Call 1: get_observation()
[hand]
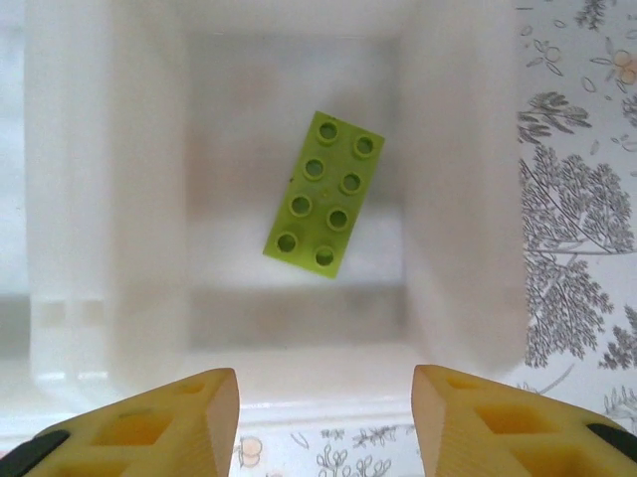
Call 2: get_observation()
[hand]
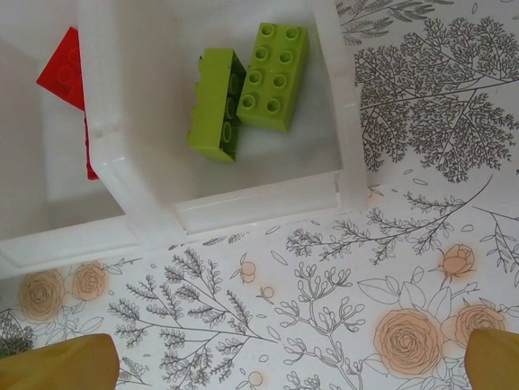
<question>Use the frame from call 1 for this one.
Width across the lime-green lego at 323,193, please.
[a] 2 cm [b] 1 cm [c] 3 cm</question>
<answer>[c] 3 cm</answer>
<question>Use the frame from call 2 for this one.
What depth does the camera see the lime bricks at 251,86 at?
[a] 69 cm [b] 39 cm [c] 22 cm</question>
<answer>[c] 22 cm</answer>
